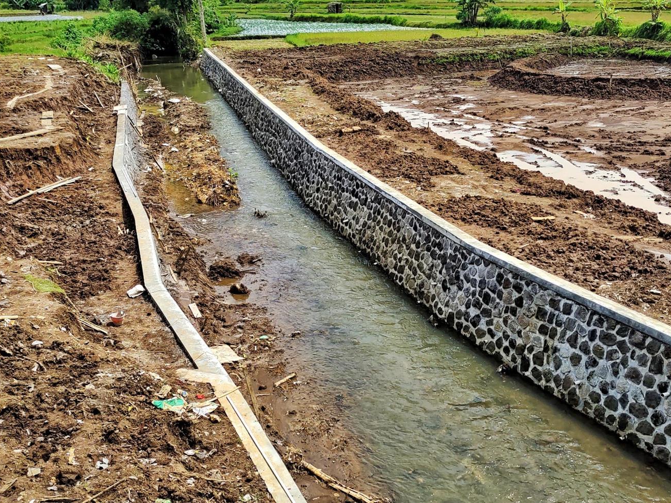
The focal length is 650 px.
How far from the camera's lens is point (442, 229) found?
11.6 metres

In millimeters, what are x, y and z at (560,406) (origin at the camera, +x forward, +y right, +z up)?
(9154, 3236, -2227)

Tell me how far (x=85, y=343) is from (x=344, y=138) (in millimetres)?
12191

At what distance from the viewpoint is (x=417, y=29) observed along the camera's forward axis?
52.9 meters

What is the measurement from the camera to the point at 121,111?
23498 millimetres

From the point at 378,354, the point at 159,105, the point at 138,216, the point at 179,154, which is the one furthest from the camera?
the point at 159,105

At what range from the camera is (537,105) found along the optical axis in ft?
86.9

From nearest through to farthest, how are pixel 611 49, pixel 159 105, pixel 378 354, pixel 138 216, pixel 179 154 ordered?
pixel 378 354 < pixel 138 216 < pixel 179 154 < pixel 159 105 < pixel 611 49

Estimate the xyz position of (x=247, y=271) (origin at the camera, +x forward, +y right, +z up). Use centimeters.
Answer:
(1410, -188, -42)

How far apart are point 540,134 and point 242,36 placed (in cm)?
3536

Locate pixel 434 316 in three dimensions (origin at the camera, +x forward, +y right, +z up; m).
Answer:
(11.73, 1.81, -1.19)

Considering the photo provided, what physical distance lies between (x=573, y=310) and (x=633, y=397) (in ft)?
4.52

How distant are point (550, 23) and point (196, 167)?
1553 inches

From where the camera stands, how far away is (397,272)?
1306 cm

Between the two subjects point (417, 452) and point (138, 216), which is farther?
point (138, 216)

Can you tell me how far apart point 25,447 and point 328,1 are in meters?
75.1

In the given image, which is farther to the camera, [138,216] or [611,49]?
[611,49]

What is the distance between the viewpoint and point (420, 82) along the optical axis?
33.4 m

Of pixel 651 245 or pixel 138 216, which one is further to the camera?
pixel 138 216

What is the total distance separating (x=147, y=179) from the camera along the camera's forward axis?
1903 centimetres

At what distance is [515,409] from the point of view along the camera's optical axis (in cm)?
927

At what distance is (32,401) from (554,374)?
6.73 m

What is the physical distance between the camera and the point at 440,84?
32.5 meters
